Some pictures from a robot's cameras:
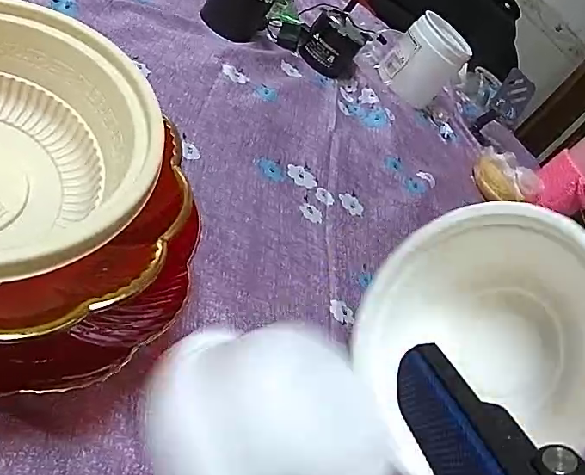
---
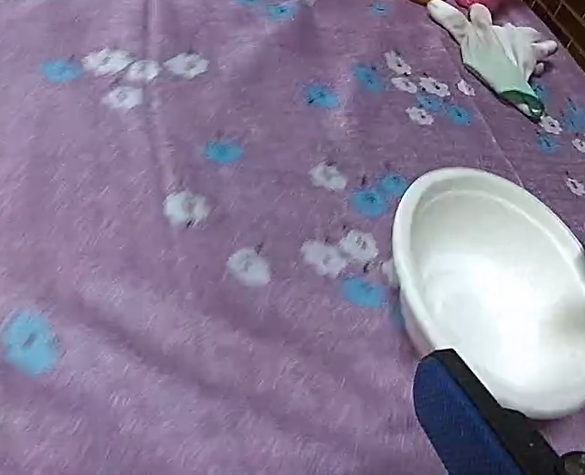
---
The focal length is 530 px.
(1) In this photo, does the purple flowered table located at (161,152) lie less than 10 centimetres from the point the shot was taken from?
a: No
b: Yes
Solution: a
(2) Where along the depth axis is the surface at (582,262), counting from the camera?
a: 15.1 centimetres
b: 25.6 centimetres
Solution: b
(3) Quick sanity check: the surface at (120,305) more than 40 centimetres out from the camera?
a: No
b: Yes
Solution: a
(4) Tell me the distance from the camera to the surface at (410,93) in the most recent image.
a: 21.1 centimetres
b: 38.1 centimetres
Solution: b
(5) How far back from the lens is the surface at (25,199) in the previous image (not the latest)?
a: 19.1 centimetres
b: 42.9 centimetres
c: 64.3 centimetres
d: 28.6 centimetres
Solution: a
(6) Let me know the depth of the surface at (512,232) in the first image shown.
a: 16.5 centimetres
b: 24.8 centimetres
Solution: b
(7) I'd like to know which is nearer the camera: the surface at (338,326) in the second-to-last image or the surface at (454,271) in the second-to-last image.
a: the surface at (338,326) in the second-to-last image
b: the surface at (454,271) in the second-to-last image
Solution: b
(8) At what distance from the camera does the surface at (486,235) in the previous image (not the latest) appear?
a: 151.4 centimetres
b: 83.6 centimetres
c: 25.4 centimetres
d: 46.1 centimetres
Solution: c
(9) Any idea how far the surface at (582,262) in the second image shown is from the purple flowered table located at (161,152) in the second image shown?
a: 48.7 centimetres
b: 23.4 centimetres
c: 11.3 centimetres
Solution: b
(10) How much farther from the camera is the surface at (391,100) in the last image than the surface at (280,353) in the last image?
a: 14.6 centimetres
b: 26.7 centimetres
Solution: a
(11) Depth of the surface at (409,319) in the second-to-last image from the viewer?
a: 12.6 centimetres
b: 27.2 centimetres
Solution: b
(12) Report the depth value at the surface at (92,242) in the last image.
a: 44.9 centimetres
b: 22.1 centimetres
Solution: b
